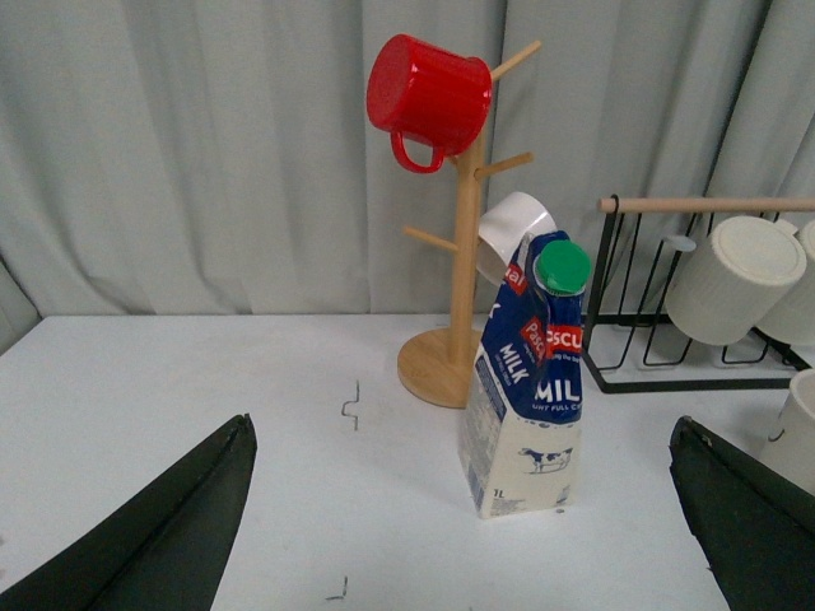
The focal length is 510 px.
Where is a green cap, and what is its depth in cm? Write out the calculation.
Pixel: (562, 266)
Endpoints: (540, 256), (586, 279)
Apparent span = sqrt((586 - 540)^2 + (279 - 256)^2) = 51 px
Physical span ≈ 2.8 cm
Depth = focal length * physical span / apparent span = 510 * 2.8 / 51 = 28.0 cm
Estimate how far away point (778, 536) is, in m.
0.07
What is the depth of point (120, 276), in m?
0.58
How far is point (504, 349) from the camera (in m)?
0.35
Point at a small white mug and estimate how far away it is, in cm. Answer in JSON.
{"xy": [787, 452], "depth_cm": 37.1}
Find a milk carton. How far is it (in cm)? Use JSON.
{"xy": [518, 435], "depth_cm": 31.5}
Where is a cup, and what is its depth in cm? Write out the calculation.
Pixel: (428, 98)
Endpoints: (404, 167), (443, 50)
Apparent span = sqrt((443 - 404)^2 + (167 - 50)^2) = 123 px
Physical span ≈ 8.2 cm
Depth = focal length * physical span / apparent span = 510 * 8.2 / 123 = 34.0 cm
